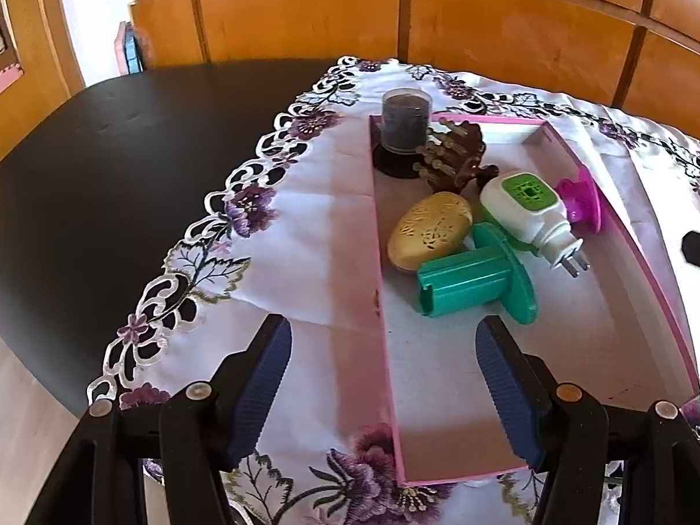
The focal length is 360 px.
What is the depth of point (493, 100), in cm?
42.5
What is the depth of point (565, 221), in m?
0.218
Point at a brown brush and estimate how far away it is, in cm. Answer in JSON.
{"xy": [457, 162], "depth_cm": 25.6}
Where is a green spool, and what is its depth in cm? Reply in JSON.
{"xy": [472, 285], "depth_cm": 19.5}
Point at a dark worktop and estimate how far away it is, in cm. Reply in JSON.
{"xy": [95, 168], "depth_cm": 34.3}
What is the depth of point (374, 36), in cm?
52.0
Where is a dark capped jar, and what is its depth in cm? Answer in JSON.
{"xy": [406, 122], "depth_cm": 28.0}
